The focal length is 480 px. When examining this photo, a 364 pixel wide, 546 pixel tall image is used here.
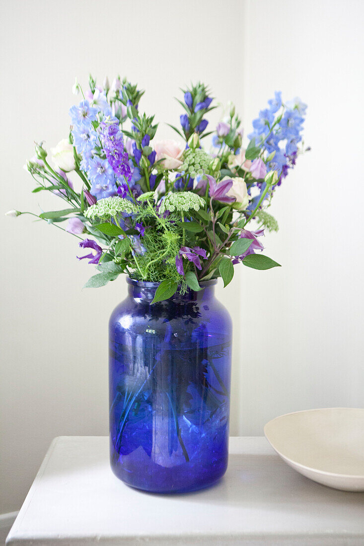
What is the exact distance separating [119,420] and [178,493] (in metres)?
0.15

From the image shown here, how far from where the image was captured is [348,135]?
3.57 ft

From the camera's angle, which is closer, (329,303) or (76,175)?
(329,303)

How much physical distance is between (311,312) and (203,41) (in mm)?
882

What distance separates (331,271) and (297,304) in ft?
0.56

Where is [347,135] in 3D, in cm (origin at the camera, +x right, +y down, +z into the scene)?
(38, -31, 109)

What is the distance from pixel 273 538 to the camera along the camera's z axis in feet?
2.30

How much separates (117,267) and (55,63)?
83 cm

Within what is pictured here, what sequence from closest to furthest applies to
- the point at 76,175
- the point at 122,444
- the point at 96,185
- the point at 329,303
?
1. the point at 96,185
2. the point at 122,444
3. the point at 329,303
4. the point at 76,175

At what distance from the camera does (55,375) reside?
4.57 ft

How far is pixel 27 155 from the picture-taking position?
1301mm

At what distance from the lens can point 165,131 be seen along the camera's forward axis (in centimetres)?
144

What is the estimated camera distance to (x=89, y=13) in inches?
52.6

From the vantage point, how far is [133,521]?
72cm

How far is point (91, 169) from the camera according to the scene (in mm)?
650

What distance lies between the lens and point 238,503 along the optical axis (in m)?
0.79

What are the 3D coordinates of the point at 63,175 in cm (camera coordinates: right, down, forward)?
(-18, -15, 74)

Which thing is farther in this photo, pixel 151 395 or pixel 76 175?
pixel 76 175

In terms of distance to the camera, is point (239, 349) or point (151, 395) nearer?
point (151, 395)

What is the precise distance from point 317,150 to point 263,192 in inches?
21.9

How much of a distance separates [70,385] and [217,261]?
2.75 ft

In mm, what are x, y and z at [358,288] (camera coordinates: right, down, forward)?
(399, 34, 1081)

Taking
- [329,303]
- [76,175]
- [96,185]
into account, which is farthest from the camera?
[76,175]
